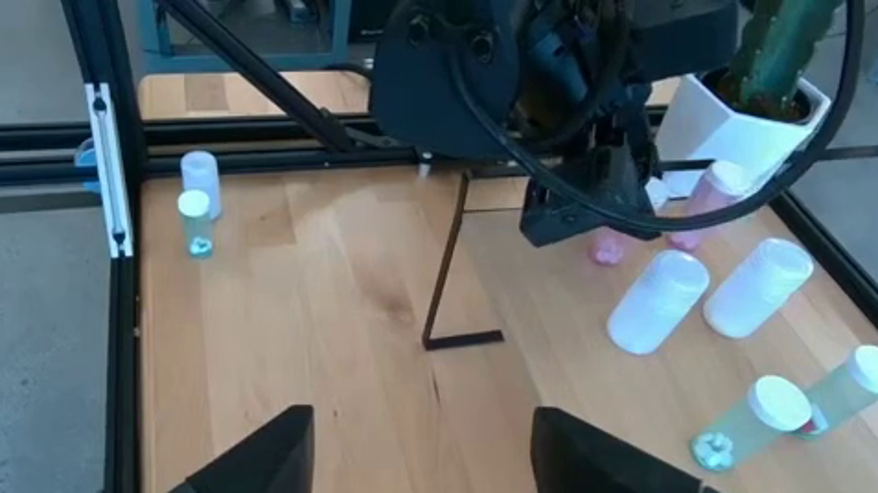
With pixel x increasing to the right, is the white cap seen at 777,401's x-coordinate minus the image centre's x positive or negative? Positive
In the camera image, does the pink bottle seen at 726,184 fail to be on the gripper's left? Yes
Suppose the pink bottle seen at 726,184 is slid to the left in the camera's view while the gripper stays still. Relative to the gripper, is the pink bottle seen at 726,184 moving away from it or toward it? Toward it
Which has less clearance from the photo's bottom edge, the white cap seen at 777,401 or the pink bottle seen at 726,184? The white cap
